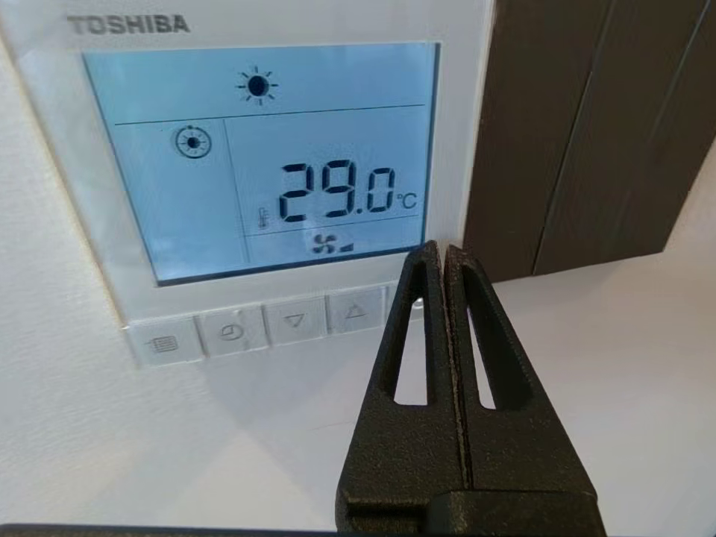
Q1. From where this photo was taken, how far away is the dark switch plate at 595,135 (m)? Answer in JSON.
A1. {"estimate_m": 0.131}

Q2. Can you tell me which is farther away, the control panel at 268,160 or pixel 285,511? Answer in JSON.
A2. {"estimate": "pixel 285,511"}

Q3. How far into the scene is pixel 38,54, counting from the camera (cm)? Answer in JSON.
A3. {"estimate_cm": 8.5}

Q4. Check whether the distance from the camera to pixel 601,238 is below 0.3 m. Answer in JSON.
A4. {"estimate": true}

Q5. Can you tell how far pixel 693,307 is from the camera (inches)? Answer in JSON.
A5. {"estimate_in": 8.2}

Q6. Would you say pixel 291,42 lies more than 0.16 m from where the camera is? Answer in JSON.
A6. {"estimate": false}

